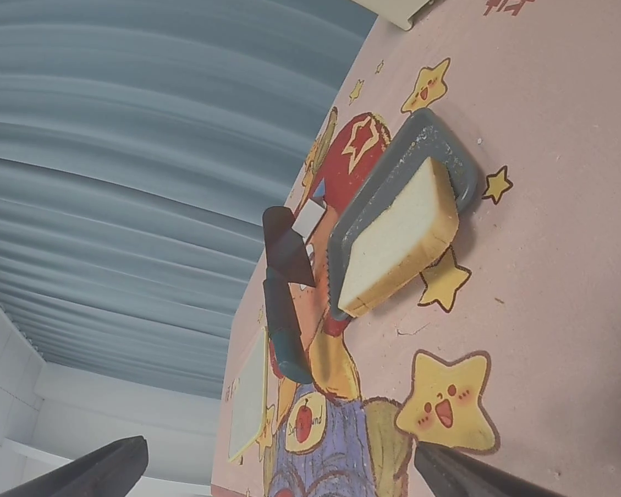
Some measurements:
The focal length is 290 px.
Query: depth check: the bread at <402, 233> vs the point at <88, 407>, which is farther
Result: the point at <88, 407>
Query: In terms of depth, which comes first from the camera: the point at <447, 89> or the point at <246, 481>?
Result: the point at <447, 89>
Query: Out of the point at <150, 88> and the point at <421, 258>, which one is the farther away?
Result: the point at <150, 88>
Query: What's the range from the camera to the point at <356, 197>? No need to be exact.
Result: about 26 cm
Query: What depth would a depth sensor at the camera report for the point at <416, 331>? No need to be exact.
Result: about 16 cm
